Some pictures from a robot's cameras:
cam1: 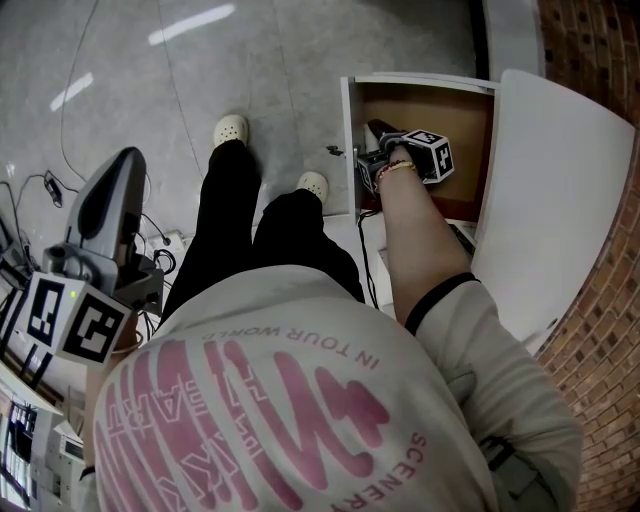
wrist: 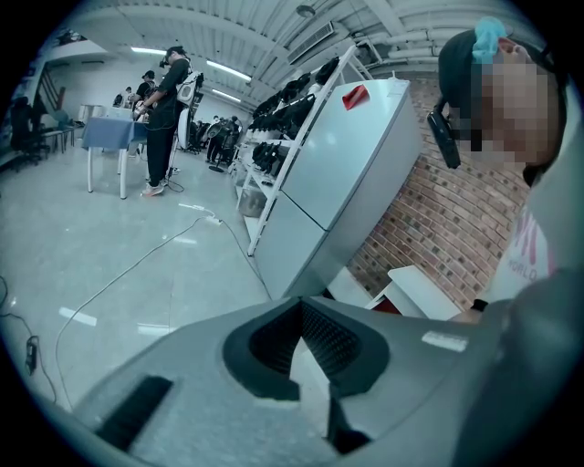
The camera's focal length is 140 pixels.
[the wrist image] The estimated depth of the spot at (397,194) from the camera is 0.889 meters.
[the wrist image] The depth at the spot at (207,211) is 1.489 meters.
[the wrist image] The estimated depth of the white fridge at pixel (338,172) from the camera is 0.610 meters.
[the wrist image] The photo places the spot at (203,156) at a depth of 3.691 meters.
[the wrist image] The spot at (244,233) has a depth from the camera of 1.487 meters.
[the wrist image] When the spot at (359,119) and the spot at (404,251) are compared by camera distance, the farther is the spot at (404,251).
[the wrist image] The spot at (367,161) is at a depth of 0.504 meters.
